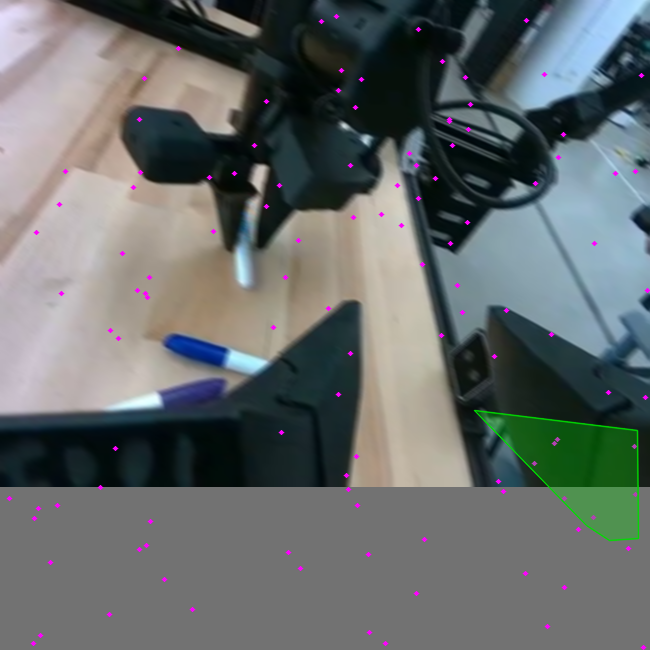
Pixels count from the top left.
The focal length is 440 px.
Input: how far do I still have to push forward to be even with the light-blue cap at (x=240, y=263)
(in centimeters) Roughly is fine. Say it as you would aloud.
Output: Twenty-two centimetres.
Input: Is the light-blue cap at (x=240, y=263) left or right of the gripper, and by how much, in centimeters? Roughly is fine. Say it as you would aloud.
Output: Left by thirteen centimetres.
